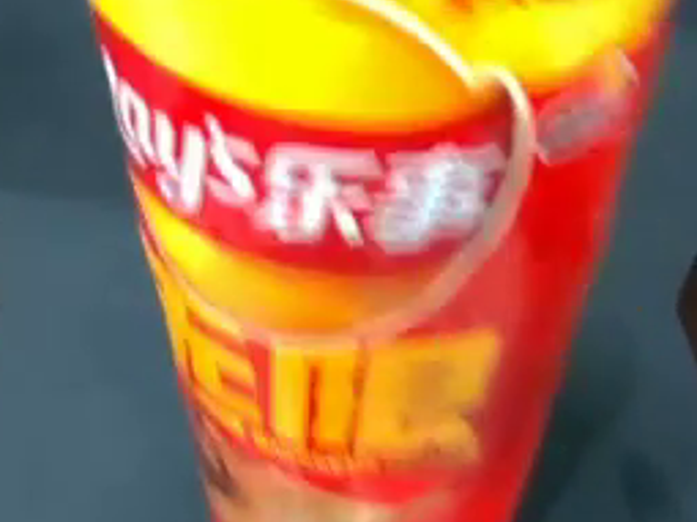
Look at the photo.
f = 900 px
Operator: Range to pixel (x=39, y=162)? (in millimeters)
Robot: 332 millimeters.
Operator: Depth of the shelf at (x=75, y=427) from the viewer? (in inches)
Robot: 9.8 inches.
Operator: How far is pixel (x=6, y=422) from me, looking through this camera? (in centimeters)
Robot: 24.9 centimeters.
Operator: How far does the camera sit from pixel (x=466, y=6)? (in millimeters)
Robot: 76 millimeters.
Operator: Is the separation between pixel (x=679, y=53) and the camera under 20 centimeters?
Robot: No.
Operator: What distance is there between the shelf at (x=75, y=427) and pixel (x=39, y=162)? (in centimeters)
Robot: 12.5 centimeters.
